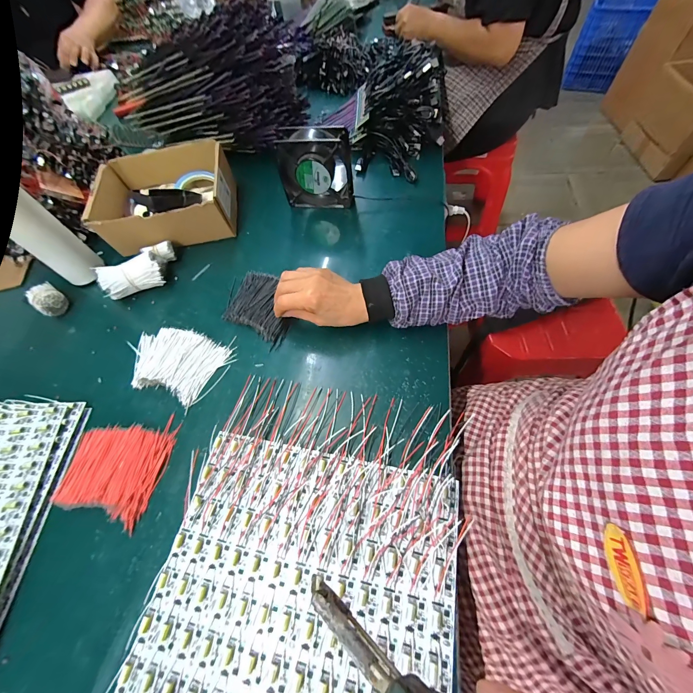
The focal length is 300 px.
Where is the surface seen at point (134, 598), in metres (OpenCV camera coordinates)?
(-0.218, 0.258, 0.308)

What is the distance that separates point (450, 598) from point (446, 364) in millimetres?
242

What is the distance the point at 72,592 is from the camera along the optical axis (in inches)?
12.09

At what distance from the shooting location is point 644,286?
247mm

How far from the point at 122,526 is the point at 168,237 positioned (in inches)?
17.41

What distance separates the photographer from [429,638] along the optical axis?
0.274 m

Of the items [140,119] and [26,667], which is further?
[140,119]

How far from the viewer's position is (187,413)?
0.403 m

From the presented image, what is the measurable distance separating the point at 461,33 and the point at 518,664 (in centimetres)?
123.8

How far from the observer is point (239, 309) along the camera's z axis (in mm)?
451

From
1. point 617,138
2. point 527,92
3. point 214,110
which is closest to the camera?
point 214,110

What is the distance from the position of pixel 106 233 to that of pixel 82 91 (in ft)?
2.354

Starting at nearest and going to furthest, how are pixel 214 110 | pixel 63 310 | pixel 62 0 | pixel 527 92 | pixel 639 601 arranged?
pixel 639 601 → pixel 63 310 → pixel 214 110 → pixel 527 92 → pixel 62 0

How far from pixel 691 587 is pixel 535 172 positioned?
201.3 cm

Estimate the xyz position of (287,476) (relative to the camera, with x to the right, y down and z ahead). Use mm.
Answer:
(-68, 150, 346)

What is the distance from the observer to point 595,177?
1.573 meters

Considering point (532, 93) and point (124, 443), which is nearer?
point (124, 443)

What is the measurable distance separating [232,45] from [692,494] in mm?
783

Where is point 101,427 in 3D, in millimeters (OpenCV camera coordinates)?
(-320, 105, 390)

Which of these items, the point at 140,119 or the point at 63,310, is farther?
the point at 140,119

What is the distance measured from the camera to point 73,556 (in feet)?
1.057

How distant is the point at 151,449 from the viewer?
1.218ft

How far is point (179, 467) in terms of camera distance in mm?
369
